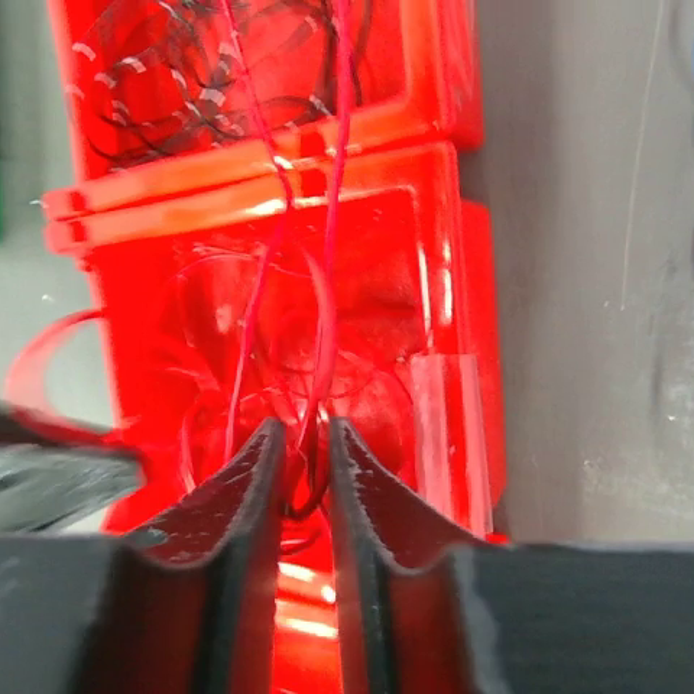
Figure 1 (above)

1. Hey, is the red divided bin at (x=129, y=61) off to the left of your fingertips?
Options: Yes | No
Yes
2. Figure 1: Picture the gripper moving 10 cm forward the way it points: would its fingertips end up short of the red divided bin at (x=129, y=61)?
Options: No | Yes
Yes
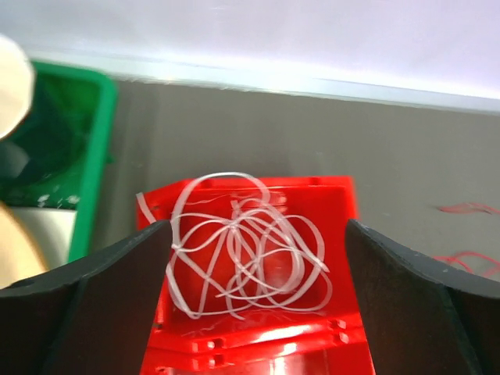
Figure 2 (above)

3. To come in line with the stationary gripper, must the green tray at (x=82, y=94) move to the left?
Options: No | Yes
No
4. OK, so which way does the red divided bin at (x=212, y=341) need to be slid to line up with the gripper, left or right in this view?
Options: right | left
right
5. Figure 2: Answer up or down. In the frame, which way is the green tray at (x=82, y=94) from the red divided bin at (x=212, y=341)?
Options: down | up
up
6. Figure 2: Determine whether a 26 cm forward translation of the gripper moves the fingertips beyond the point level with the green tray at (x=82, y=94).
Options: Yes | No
Yes
